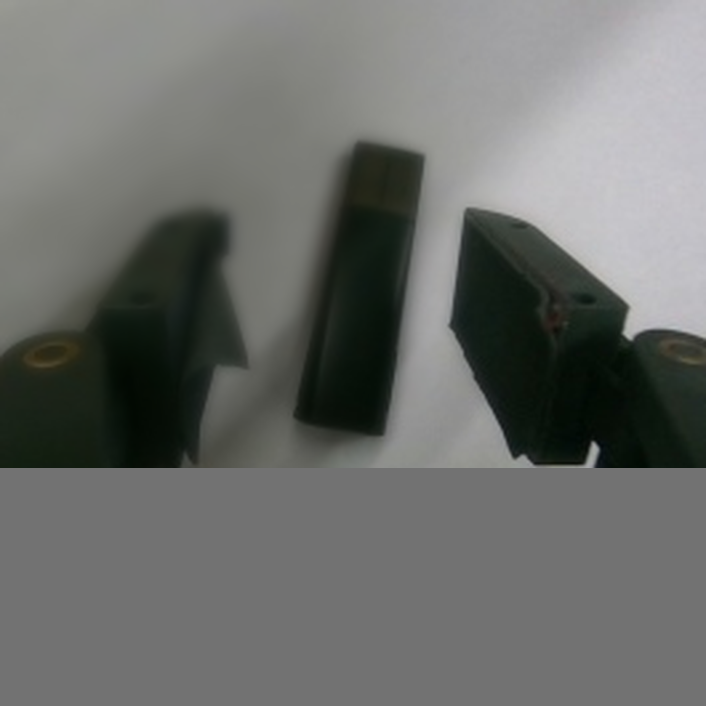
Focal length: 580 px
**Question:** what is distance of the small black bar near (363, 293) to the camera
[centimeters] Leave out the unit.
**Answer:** 11.6

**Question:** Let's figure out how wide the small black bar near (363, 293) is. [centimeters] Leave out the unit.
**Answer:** 1.6

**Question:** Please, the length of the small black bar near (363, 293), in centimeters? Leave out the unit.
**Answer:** 5.8

